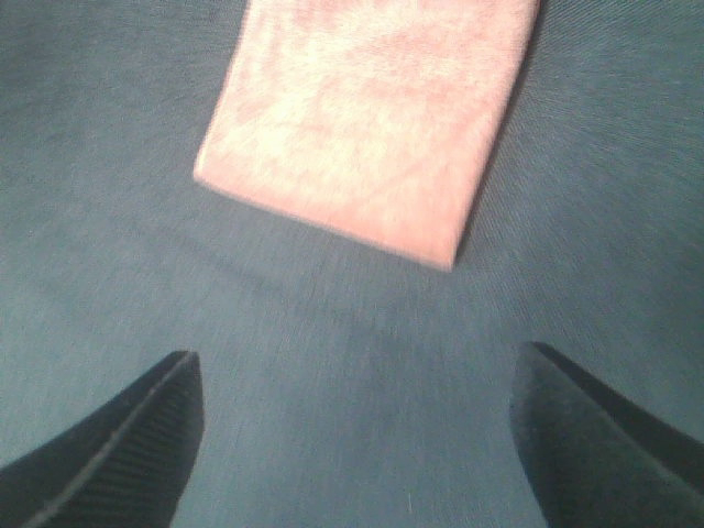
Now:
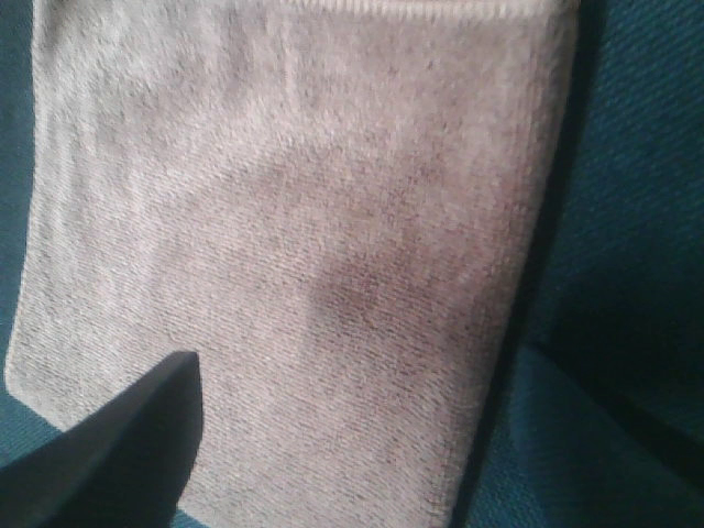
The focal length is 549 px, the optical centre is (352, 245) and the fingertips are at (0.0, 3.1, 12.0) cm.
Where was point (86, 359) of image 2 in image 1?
[260, 146]
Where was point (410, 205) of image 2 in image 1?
[468, 50]
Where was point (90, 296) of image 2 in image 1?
[271, 110]
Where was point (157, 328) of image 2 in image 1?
[314, 124]
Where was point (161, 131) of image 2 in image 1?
[334, 19]
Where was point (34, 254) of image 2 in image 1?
[234, 88]
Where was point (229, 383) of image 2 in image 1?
[358, 147]
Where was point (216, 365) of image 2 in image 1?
[350, 139]
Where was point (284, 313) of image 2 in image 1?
[395, 108]
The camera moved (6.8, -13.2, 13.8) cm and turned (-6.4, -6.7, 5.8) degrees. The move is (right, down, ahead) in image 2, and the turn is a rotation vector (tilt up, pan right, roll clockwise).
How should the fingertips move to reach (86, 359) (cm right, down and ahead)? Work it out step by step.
Match in image 1: (260, 146)
Lens distortion: small
Corrected for the turn = (260, 146) rotated by (6.4, 6.7, -5.8) degrees = (311, 90)
Shift in y = 90 - 359 = -269 px
Pixels from centre = 90 - 245 = -155 px
Depth = (focal length * move down - pixels from centre * move ahead) / shift = (549 * (-13.2) - (-155) * 13.8) / (-269) = (-7246.8 - (-2139)) / (-269) = -5107.8 / (-269) = 19.0 cm
Right of the camera = (x - centre x) * depth / focal length = (86 - 352) * 19.0 / 549 = -9.2 cm
Down from the camera = (y - centre y) * depth / focal length = (359 - 245) * 19.0 / 549 = 3.9 cm
Offset = (right, down, depth) - fingertips = (-9.2, 3.9, 19.0) - (0.0, 3.1, 12.0) = (-9.2, 0.8, 7.0) cm
Between the fingers? no
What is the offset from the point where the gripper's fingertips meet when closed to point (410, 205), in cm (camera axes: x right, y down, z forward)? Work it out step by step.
Match in image 1: (468, 50)
Lens distortion: small
Corrected for the turn = (468, 50) rotated by (6.4, 6.7, -5.8) degrees = (519, -45)
Shift in y = -45 - 205 = -250 px
Pixels from centre = -45 - 245 = -290 px
Depth = (focal length * move down - pixels from centre * move ahead) / shift = (549 * (-13.2) - (-290) * 13.8) / (-250) = (-7246.8 - (-4002)) / (-250) = -3244.8 / (-250) = 13.0 cm
Right of the camera = (x - centre x) * depth / focal length = (410 - 352) * 13.0 / 549 = 1.4 cm
Down from the camera = (y - centre y) * depth / focal length = (205 - 245) * 13.0 / 549 = -0.9 cm
Offset = (right, down, depth) - fingertips = (1.4, -0.9, 13.0) - (0.0, 3.1, 12.0) = (1.4, -4.0, 1.0) cm
Between the fingers? no
